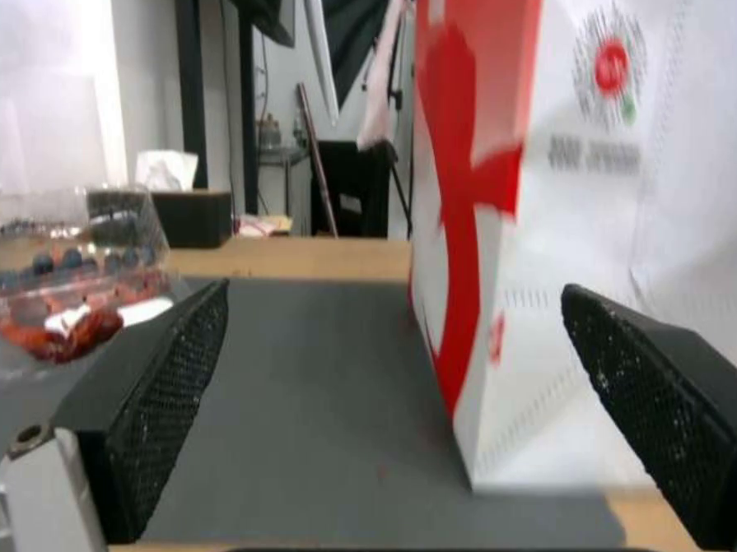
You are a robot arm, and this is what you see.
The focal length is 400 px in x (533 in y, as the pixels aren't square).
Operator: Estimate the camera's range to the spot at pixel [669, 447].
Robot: 8.3 cm
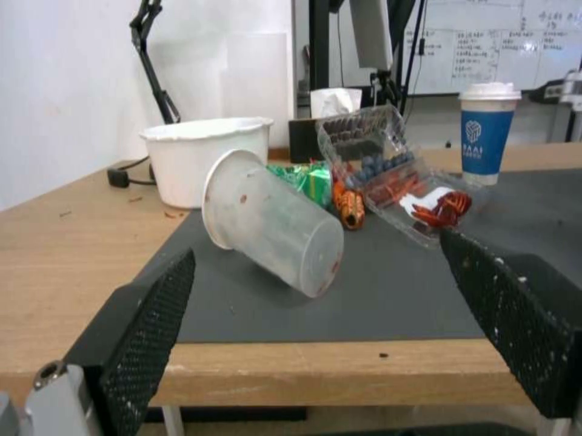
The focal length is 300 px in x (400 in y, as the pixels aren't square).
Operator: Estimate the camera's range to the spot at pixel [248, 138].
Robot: 46.0 cm
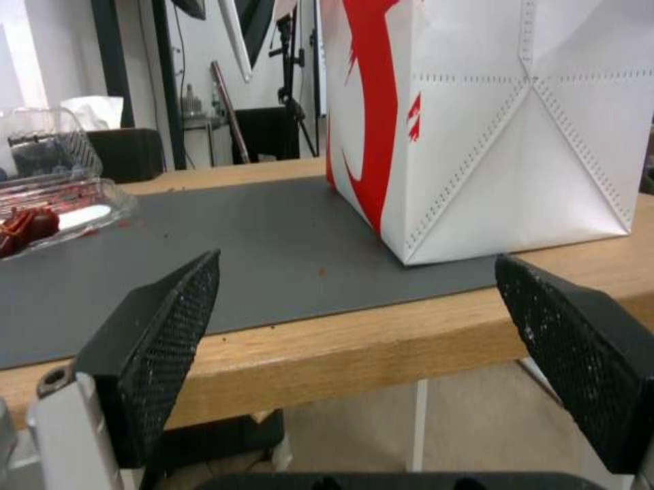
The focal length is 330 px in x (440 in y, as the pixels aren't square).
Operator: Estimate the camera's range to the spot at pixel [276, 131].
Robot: 263.7 cm
